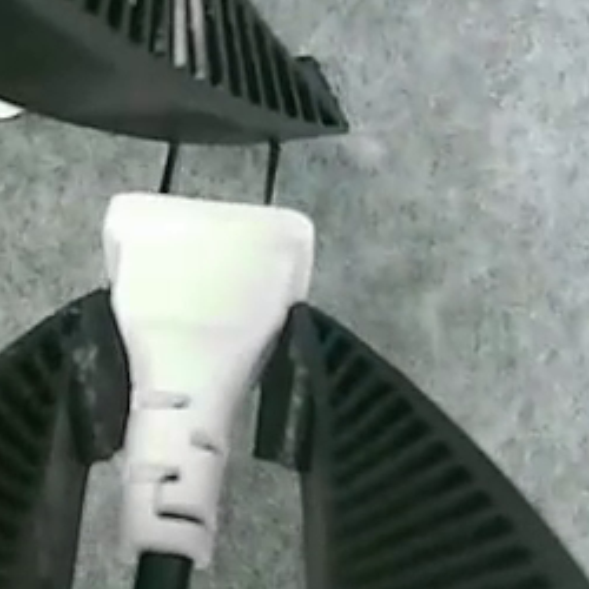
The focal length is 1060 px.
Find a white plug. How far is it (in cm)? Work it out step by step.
Pixel: (208, 276)
Edges: (175, 552), (213, 203)
Apparent size = √((213 − 175)² + (552 − 203)²) = 351 px
Real size ≈ 3.8 cm
Distance from the camera = focal length × real size ÷ apparent size = 1060 × 3.8 ÷ 351 = 11.5 cm
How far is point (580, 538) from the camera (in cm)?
25.9
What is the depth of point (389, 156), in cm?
22.8
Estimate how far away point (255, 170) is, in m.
0.22
